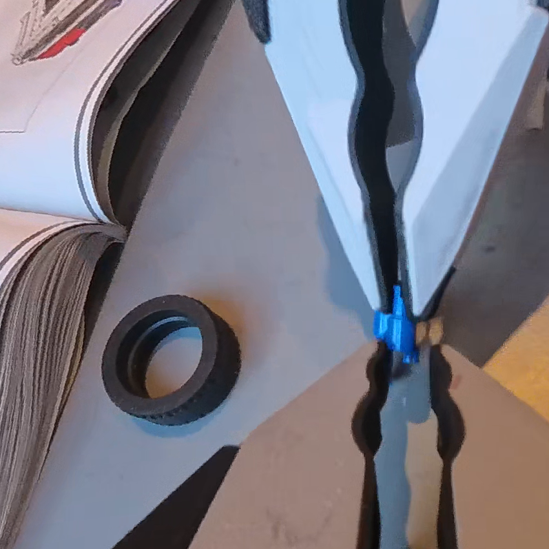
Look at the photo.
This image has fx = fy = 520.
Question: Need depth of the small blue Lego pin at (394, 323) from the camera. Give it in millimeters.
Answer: Roughly 129 mm.

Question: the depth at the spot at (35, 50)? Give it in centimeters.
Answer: Roughly 28.1 cm.

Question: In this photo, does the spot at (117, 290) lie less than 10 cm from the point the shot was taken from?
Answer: No.

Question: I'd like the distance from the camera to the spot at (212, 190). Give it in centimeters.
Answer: Roughly 22.6 cm.

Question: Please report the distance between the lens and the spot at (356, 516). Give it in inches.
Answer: Roughly 2.9 in.

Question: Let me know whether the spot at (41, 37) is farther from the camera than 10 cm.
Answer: Yes.

